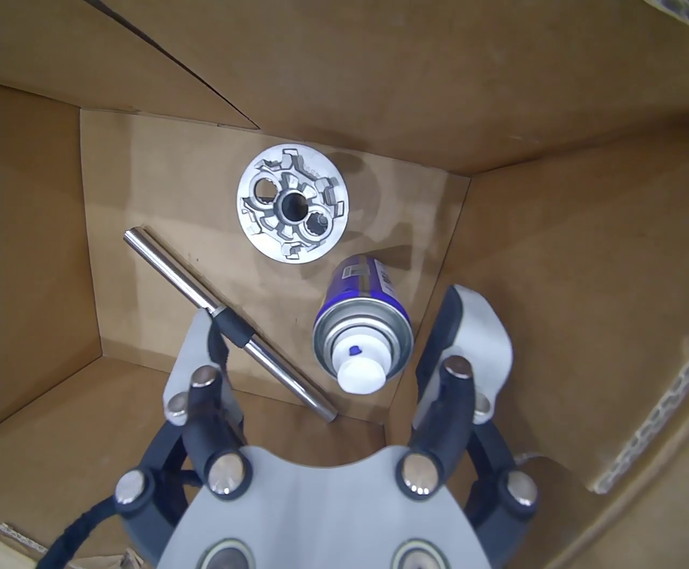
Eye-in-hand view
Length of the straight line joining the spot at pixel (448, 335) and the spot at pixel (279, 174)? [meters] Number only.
0.110

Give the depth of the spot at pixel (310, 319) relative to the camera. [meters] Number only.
0.215

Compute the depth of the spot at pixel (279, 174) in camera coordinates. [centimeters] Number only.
13.2

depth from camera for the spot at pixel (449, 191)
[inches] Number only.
6.9

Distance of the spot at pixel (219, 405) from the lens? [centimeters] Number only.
7.4

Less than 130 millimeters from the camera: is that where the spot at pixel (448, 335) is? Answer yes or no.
yes

